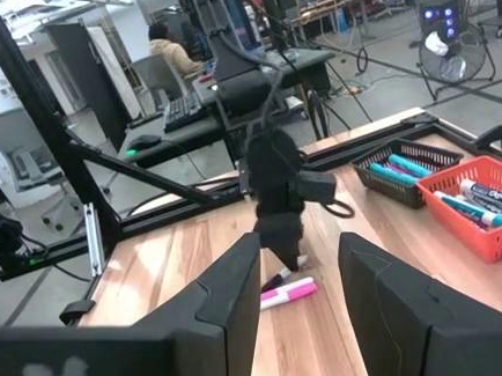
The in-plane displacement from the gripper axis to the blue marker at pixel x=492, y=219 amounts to 268 millimetres to the right and 151 millimetres down.
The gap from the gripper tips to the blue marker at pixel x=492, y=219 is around 442 millimetres.
